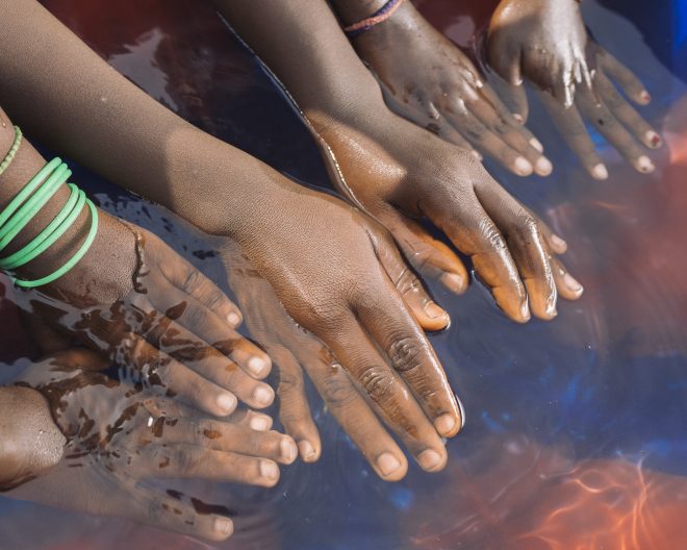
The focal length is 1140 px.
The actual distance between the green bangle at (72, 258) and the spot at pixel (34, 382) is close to 6.3 centimetres.
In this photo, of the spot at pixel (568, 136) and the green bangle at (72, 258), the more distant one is the spot at pixel (568, 136).
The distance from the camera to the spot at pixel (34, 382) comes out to 55.6 centimetres.
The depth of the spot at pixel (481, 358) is 61.8 centimetres.
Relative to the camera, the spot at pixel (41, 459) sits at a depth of 54.1 centimetres.
